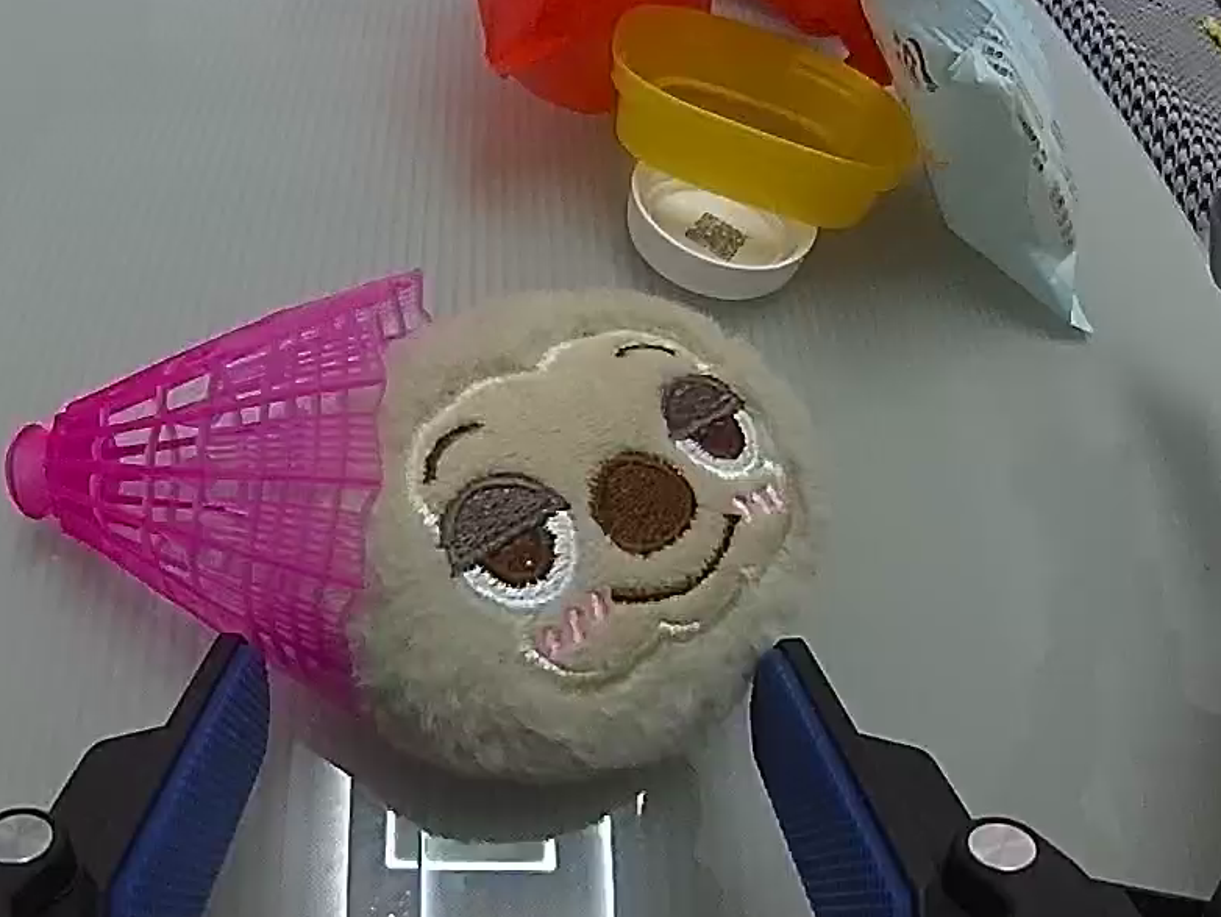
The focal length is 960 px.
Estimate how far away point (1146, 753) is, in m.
0.145
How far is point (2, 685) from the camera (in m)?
0.132
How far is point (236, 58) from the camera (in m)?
0.230
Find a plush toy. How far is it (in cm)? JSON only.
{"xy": [531, 524], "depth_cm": 11.2}
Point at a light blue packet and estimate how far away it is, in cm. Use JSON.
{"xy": [957, 30], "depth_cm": 15.8}
